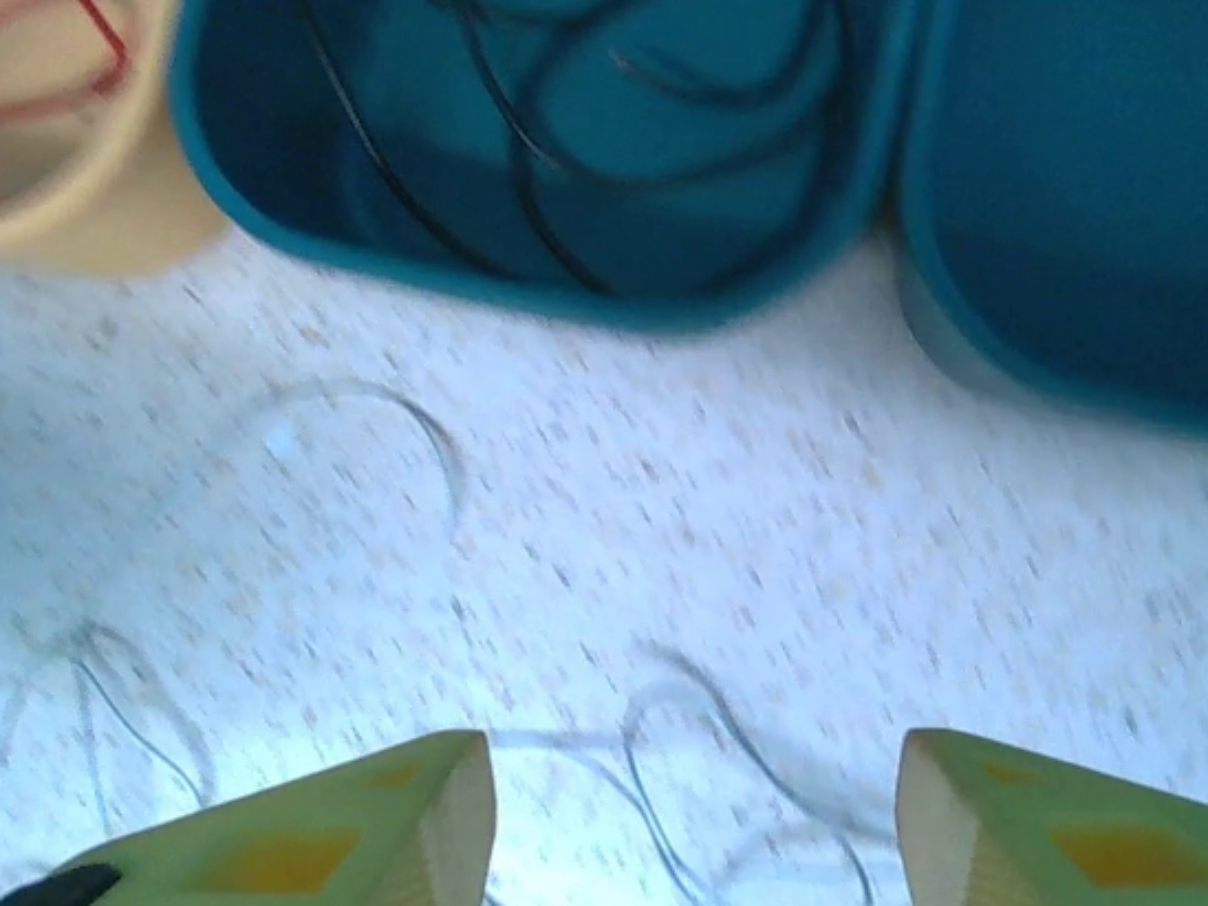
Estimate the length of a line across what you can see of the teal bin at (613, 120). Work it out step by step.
Physical span ≈ 15.9 cm
Opposite edges: (177, 123), (893, 123)
Span in pixels = 893 - 177 = 716 px
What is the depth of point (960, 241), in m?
0.247
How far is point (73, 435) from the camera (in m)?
0.253
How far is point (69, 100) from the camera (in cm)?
25.7
